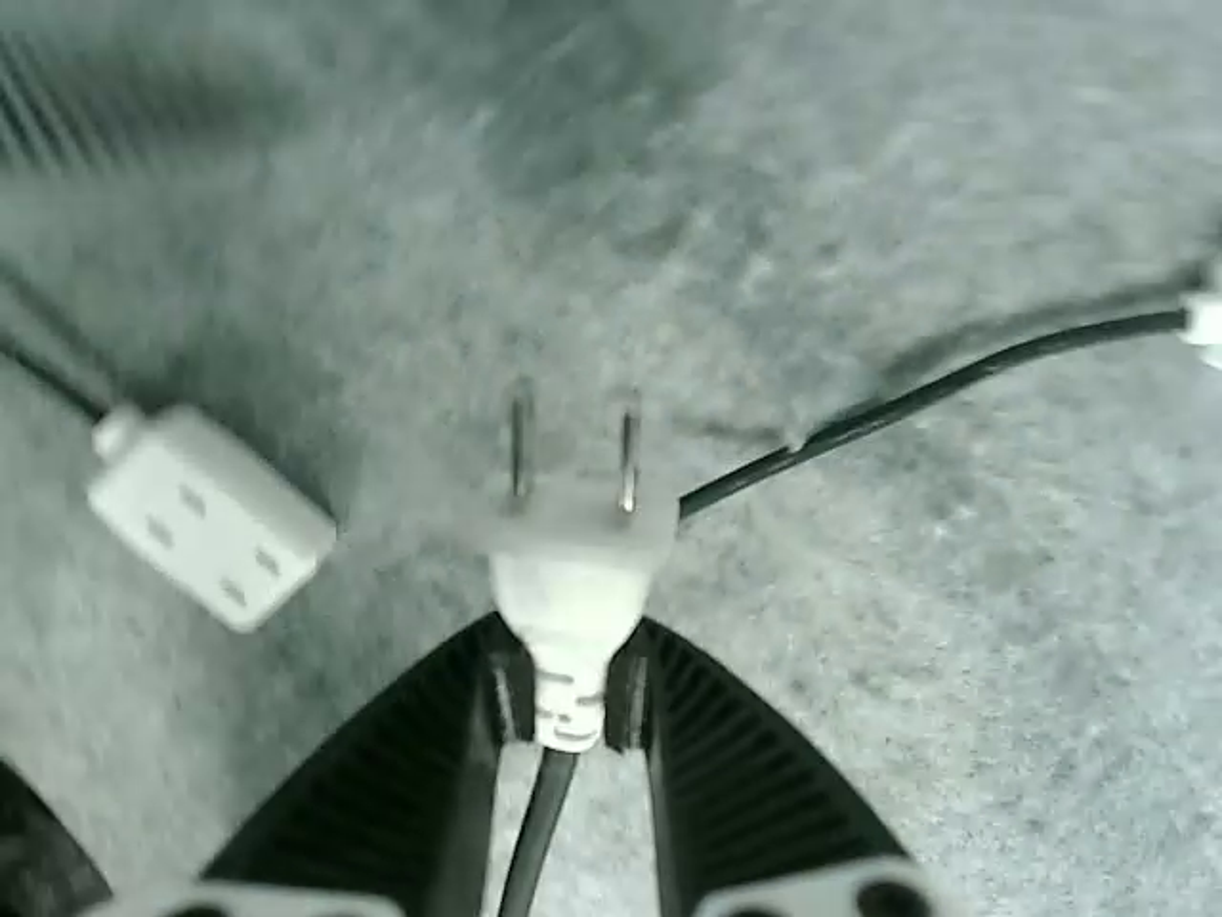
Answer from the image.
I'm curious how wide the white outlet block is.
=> approx. 3.5 cm
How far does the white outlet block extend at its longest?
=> approx. 6.0 cm
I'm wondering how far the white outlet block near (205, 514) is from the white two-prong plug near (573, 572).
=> approx. 13.1 cm
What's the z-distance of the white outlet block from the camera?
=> approx. 19.9 cm
